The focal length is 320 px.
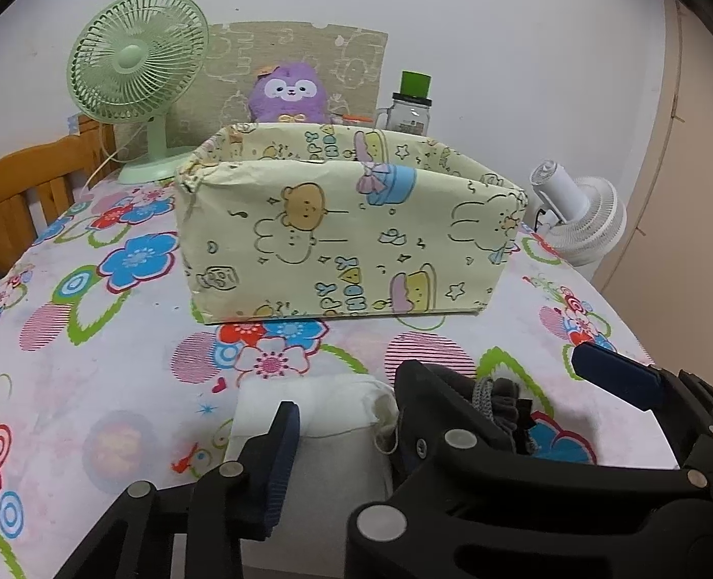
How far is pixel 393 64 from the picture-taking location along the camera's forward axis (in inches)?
21.03

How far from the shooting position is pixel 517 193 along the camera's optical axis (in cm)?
16.2

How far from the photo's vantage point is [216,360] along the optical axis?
0.517ft

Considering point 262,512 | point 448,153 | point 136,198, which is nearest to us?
point 262,512

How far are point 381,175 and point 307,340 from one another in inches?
3.92

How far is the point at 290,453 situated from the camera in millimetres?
89

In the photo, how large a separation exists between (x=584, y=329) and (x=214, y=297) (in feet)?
0.97

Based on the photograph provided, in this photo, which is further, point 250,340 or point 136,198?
point 136,198

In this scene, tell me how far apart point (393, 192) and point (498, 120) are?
72.2 centimetres

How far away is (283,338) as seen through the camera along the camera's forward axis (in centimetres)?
17.8

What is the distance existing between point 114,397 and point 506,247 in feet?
0.81

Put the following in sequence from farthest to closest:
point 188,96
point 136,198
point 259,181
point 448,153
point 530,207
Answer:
point 530,207
point 188,96
point 136,198
point 448,153
point 259,181

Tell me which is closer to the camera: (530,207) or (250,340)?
(250,340)

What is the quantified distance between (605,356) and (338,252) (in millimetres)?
144

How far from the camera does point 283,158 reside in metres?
0.26

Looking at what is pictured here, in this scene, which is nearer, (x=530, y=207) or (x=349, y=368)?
(x=349, y=368)

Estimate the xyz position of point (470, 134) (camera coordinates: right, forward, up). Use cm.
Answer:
(27.5, 66.7, 38.5)

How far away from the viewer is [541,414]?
154 millimetres

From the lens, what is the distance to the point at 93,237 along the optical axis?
9.91 inches

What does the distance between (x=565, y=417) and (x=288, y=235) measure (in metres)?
0.19

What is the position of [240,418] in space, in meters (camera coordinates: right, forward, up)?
(-0.054, 0.129, -0.058)

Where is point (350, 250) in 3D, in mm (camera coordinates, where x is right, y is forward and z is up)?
(-3, 160, 20)

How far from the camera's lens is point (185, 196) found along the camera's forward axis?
12.0 centimetres
